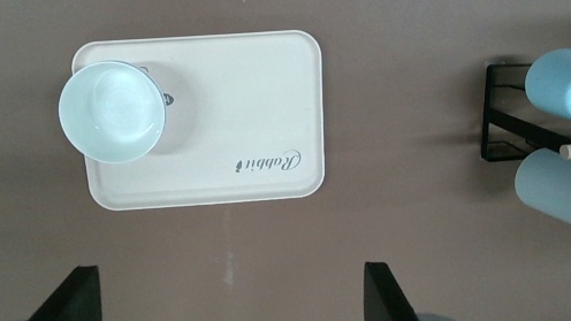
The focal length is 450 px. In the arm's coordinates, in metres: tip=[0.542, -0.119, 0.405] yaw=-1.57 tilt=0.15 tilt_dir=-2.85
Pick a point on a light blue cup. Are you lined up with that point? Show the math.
Light blue cup: at (570, 84)
Where the gripper would land: (240, 79)
Error right in the picture ≈ 0.323 m
Error up in the picture ≈ 0.013 m
Picture right, in the arm's axes = (cos(yaw), sin(yaw)) = (cos(-1.57), sin(-1.57)) = (0.001, -1.000)
Picture up, in the arm's axes = (-sin(yaw), cos(yaw)) = (1.000, 0.001)
Move = error right × picture right + error up × picture up = 0.323 × (0.001, -1.000) + 0.013 × (1.000, 0.001) = (0.013, -0.323) m
Goal = tip + move = (0.542, -0.119) + (0.013, -0.323) = (0.555, -0.442) m
Length of the move = √(0.013² + (-0.323)²) = 0.323 m
Lined up (within 0.02 m)? 0.323 ≥ 0.02, so no
